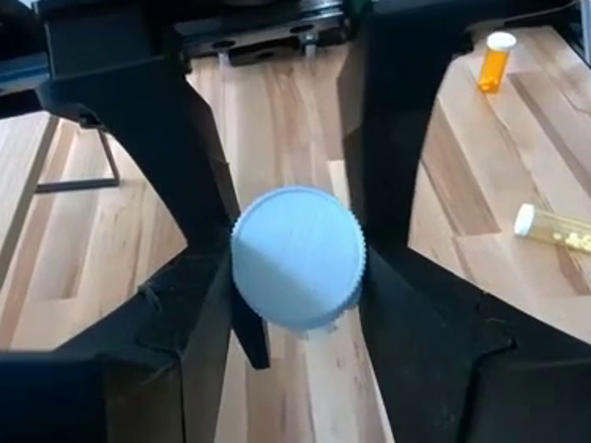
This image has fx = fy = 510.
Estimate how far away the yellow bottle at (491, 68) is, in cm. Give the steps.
Real size ≈ 6.1 cm
Opposite edges: (483, 90), (504, 34)
Apparent size = √((504 − 483)² + (90 − 34)²) = 60 px
Distance from the camera = focal length × real size ÷ apparent size = 510 × 6.1 ÷ 60 = 51.9 cm
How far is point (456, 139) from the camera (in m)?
0.508
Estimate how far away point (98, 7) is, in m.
0.109
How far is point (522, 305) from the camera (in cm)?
37.9
